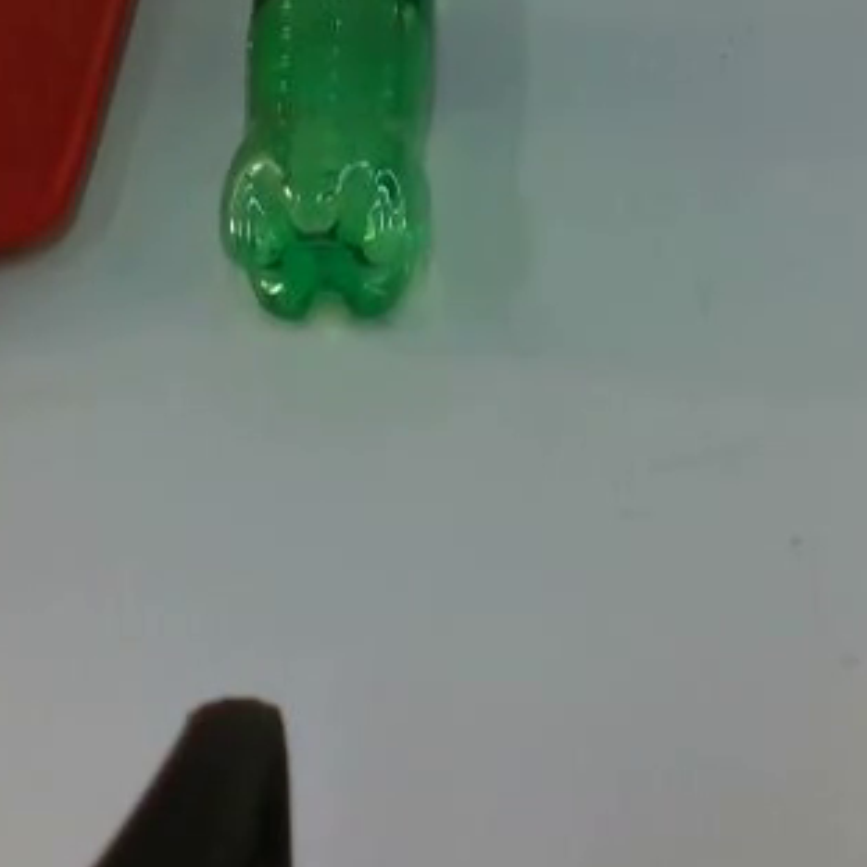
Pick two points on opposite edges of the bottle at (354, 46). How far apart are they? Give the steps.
True size ≈ 5.7 cm
Opposite edges: (249, 44), (432, 48)
Size in pixels = √((432 - 249)² + (48 - 44)²) = 183 px
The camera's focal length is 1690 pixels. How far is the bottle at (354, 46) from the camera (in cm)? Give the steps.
Distance from the camera = focal length × true size / size in pixels = 1690 × 5.7 / 183 = 52.6 cm
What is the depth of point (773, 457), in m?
0.470
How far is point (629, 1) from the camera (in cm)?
60.0
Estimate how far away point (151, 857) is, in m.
0.090
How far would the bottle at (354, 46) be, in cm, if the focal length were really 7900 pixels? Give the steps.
Distance from the camera = focal length × true size / size in pixels = 7900 × 5.7 / 183 = 246.1 cm
